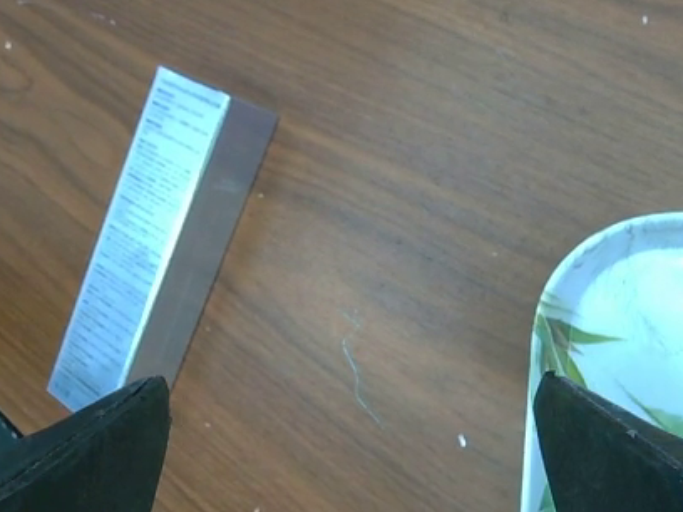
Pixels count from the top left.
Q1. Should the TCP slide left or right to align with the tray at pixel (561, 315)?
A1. Right

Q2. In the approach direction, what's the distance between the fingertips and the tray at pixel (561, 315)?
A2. 7.2 centimetres

